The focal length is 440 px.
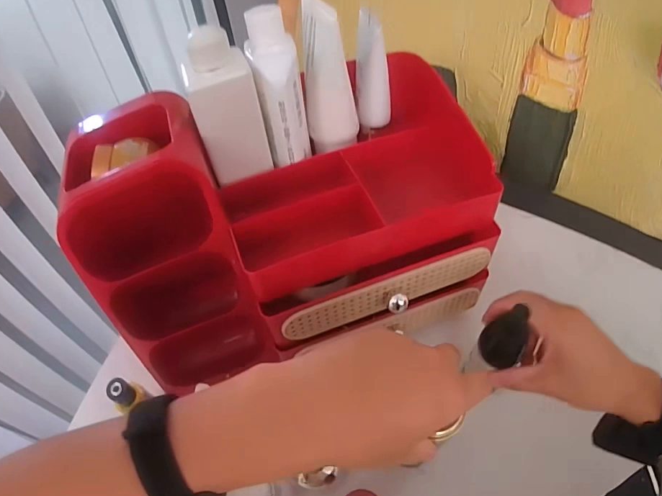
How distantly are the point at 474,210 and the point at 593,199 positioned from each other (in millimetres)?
493

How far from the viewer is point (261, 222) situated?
0.37 metres

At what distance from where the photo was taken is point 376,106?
0.41 m

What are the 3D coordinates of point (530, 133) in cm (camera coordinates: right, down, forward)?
(34.9, -21.8, 71.4)

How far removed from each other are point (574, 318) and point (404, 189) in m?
0.18

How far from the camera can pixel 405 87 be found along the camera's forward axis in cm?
41.7

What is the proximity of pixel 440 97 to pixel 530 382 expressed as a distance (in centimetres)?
26.6

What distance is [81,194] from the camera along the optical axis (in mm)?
275

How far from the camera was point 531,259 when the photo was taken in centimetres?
52.5

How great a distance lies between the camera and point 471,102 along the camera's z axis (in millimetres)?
739

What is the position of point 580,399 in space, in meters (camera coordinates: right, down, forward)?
(0.196, 0.109, 0.288)

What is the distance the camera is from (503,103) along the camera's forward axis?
28.29 inches

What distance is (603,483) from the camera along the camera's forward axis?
359 millimetres

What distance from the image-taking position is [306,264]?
34.1 centimetres

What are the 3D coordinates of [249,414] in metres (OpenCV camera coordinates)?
(-0.037, 0.074, 0.185)

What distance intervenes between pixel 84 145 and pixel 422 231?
0.954ft
